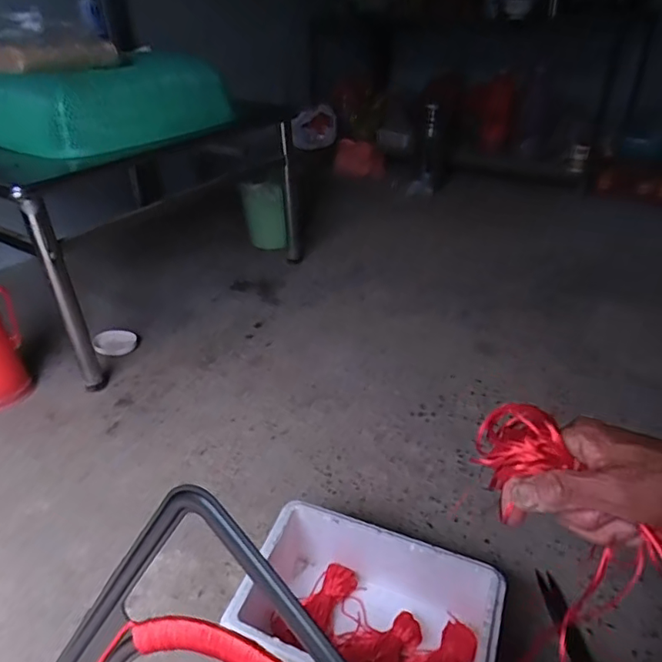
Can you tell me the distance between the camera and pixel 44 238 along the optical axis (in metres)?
1.132

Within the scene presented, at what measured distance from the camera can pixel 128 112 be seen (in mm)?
1396

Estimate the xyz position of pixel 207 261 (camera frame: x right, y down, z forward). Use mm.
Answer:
(-442, -250, 1870)

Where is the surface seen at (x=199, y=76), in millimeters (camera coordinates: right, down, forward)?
(-376, -729, 1482)

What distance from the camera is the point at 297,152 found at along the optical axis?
2.555m

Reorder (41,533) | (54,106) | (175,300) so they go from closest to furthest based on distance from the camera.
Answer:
(41,533) → (54,106) → (175,300)

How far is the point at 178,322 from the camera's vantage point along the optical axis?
163.7 centimetres

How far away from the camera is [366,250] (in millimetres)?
1944

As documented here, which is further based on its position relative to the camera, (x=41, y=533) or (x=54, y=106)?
(x=54, y=106)

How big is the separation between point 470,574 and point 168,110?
1.366 meters

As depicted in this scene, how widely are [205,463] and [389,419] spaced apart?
424 millimetres

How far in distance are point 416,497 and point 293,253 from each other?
3.952 ft

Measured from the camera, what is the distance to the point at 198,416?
1.262 meters

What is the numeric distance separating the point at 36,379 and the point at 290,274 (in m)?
0.865

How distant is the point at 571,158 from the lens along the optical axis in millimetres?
2243

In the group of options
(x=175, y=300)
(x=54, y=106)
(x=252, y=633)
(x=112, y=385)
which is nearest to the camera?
(x=252, y=633)

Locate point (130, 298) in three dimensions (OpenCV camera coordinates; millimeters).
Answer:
(-699, -115, 1825)

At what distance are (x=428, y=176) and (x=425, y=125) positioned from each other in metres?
0.314

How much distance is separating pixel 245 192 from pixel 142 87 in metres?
0.602

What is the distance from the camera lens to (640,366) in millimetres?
1507

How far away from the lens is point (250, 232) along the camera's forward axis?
2055 millimetres

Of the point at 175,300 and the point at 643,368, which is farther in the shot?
the point at 175,300
